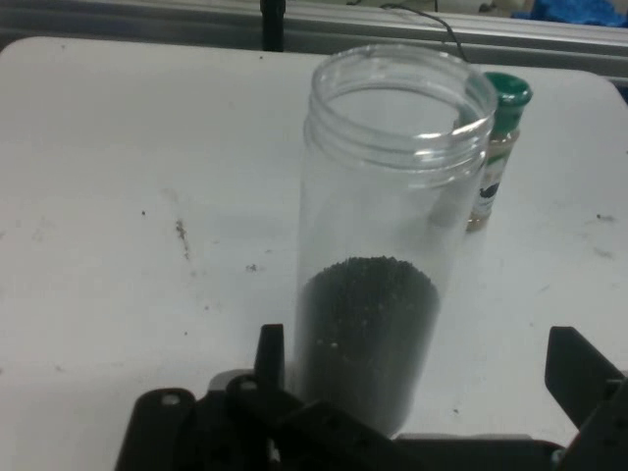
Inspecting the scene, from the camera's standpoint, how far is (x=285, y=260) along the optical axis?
38.2cm

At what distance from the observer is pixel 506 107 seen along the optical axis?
1.160ft

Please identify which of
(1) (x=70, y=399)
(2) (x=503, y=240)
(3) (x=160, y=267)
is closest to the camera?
(1) (x=70, y=399)

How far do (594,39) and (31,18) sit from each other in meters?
0.738

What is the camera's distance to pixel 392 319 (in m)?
0.234

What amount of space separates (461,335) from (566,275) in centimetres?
9.4

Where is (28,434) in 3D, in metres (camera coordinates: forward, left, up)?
(0.286, 0.136, -0.095)

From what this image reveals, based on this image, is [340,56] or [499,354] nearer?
[340,56]

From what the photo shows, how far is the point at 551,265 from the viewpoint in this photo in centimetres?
39.3

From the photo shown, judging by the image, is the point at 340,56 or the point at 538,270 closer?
the point at 340,56

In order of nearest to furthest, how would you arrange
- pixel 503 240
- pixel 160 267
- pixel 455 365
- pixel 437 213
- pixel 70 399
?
pixel 437 213
pixel 70 399
pixel 455 365
pixel 160 267
pixel 503 240

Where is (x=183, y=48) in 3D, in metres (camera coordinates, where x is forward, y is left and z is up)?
(0.593, 0.129, 0.186)

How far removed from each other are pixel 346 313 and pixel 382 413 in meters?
0.073

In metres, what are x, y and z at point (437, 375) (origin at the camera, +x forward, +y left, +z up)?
(0.324, -0.067, -0.076)

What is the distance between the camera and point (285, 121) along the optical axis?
0.505m

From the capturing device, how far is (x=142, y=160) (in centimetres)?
45.2

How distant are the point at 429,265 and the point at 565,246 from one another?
0.225m

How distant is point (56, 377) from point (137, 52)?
0.371 m

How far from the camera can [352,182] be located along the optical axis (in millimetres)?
189

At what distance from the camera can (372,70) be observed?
0.214 m

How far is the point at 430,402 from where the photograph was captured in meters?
0.312

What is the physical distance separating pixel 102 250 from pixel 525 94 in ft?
0.910

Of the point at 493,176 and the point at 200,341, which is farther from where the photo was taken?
the point at 493,176
